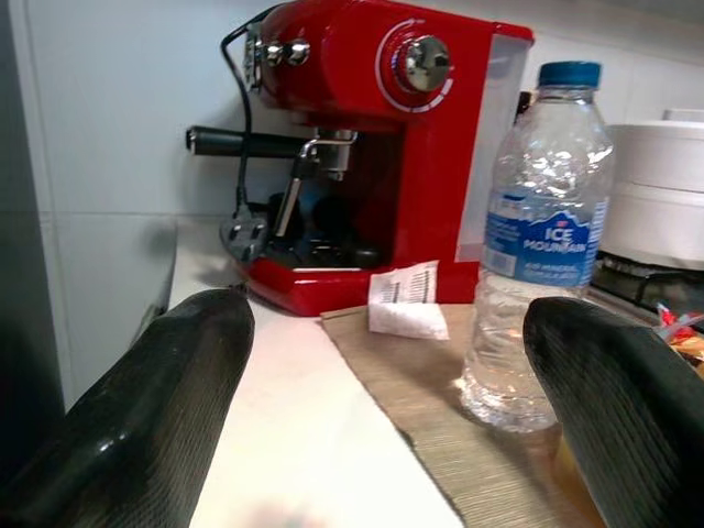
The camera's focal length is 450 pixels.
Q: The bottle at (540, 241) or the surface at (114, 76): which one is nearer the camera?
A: bottle at (540, 241)
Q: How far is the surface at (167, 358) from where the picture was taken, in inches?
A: 2.6
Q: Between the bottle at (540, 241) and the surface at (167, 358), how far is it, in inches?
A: 8.2
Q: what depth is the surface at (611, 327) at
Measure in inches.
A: 2.9
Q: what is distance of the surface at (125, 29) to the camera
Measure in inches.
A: 19.0
